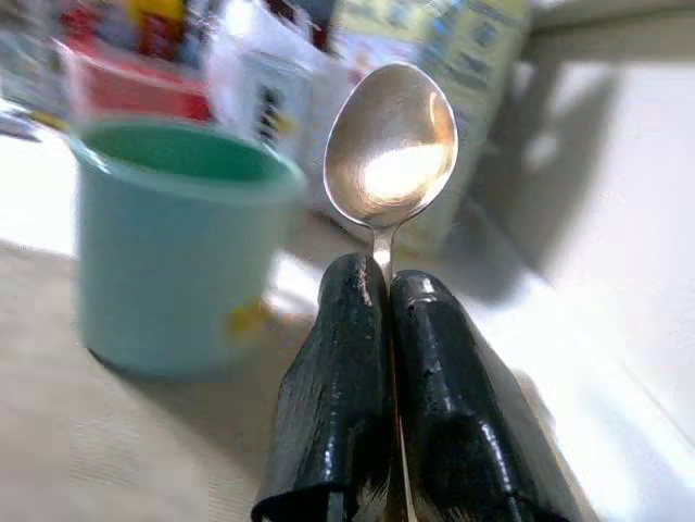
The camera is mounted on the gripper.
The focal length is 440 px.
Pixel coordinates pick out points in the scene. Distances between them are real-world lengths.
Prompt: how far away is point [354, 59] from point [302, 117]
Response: 9.6 cm

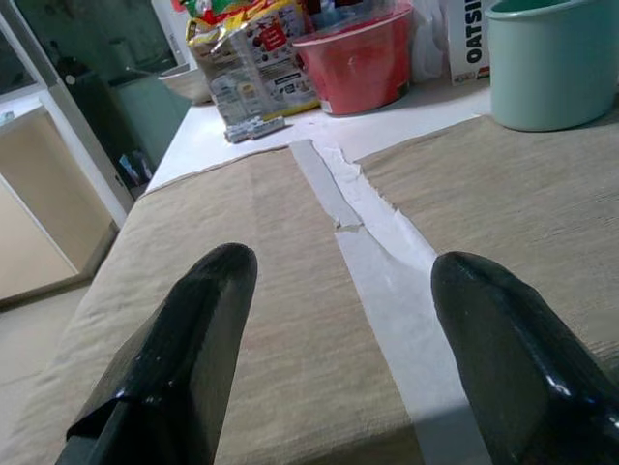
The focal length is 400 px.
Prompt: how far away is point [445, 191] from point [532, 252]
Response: 7.5 cm

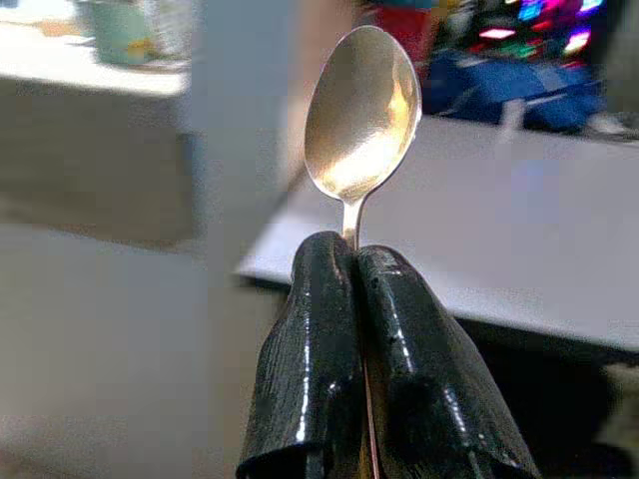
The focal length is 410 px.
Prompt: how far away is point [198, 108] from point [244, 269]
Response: 20.5 cm

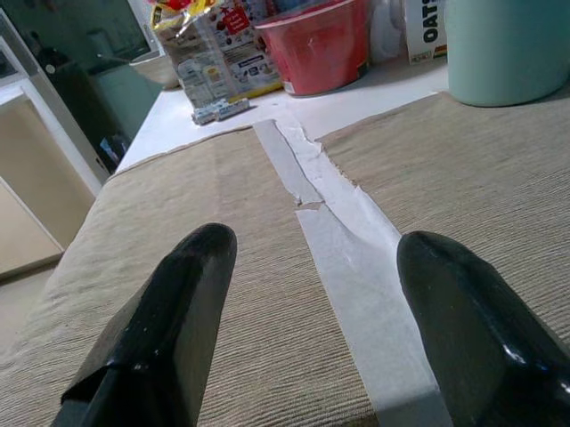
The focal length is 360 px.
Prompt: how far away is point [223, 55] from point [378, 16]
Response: 18.5 cm

